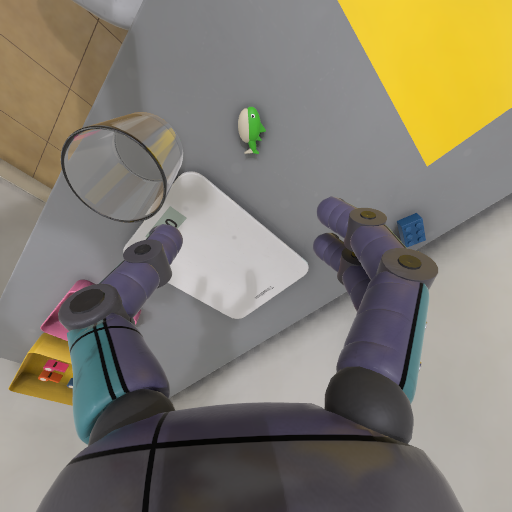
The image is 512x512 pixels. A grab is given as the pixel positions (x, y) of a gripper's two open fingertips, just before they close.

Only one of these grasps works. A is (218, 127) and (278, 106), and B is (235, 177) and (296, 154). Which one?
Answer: A

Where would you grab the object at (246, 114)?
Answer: [[230, 137], [275, 123]]

